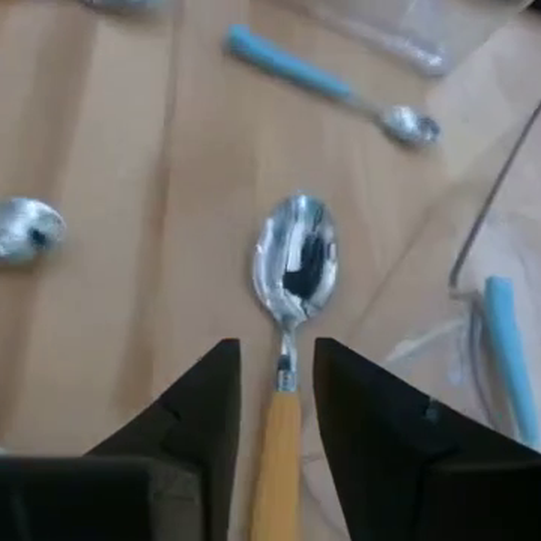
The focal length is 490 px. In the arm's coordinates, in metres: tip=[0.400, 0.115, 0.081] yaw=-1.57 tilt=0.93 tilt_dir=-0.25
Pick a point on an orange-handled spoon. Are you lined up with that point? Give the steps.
Orange-handled spoon: at (287, 325)
Going straight down, the gripper lands at: (181, 434)
Error right in the picture ~ 0.045 m
Error up in the picture ~ 0.050 m
Picture right, in the arm's axes = (cos(yaw), sin(yaw)) = (cos(-1.57), sin(-1.57)) = (0.001, -1.000)
Picture up, in the arm's axes = (-sin(yaw), cos(yaw)) = (1.000, 0.001)
Move = error right * picture right + error up * picture up = 0.045 * (0.001, -1.000) + 0.050 * (1.000, 0.001) = (0.050, -0.045) m
Target = tip + move = (0.400, 0.115) + (0.050, -0.045) = (0.450, 0.070) m
Length of the move = sqrt(0.050**2 + (-0.045)**2) = 0.067 m
Lined up (within 0.02 m)? 0.067 >= 0.02, so no
